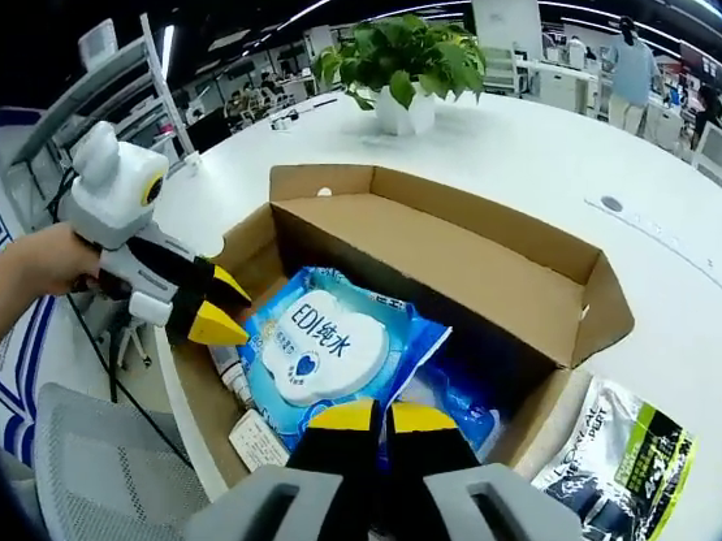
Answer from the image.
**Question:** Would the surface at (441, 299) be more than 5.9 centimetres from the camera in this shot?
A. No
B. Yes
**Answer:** B. Yes

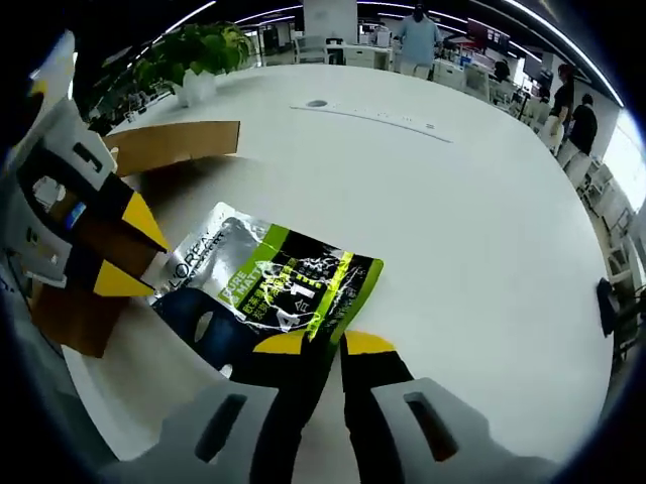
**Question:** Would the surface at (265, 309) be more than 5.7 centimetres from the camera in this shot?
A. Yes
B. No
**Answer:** A. Yes

